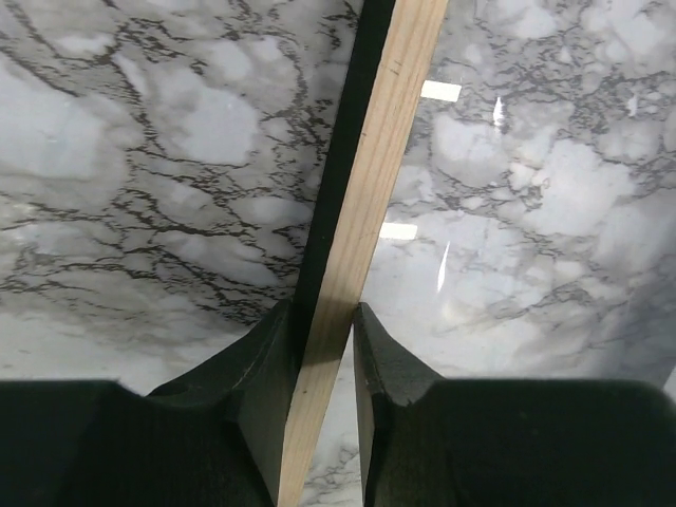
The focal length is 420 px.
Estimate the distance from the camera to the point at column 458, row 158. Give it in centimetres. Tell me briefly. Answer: Looks like 15.3 cm.
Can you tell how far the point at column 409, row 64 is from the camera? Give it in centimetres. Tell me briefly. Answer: Looks like 10.9 cm.
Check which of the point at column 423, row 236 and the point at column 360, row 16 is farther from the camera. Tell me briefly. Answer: Probably the point at column 423, row 236.
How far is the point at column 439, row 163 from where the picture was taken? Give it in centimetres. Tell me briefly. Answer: 15.1 cm or so.
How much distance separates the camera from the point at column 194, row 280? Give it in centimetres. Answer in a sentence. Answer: Its depth is about 13.4 cm.
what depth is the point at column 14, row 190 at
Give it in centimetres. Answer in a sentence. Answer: The camera is 10.6 cm from the point at column 14, row 190.
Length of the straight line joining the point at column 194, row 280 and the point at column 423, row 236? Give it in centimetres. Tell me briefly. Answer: approx 8.6 cm
